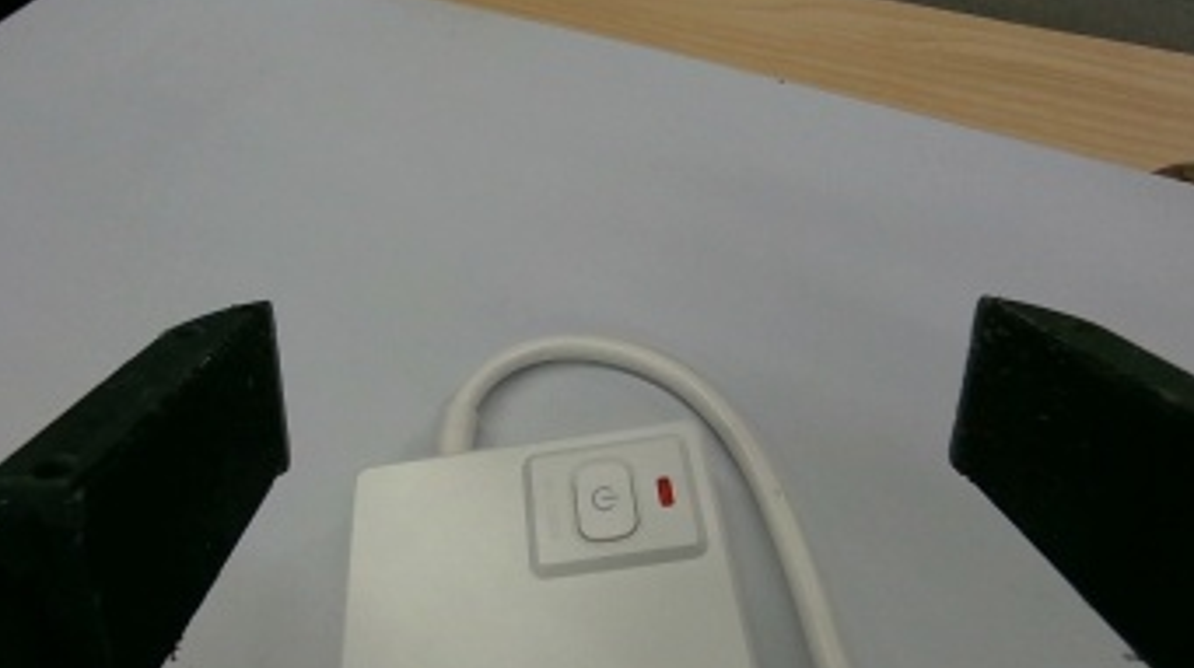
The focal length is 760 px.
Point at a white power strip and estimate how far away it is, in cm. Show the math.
Pixel: (540, 585)
Opposite edges: (351, 561), (726, 561)
Size in the image = 726 - 351 = 375 px
Actual size ≈ 8.3 cm
Distance = focal length · actual size / size in the image = 760 · 8.3 / 375 = 16.8 cm
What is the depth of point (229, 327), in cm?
8.5
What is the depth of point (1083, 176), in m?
0.24
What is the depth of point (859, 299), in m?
0.23
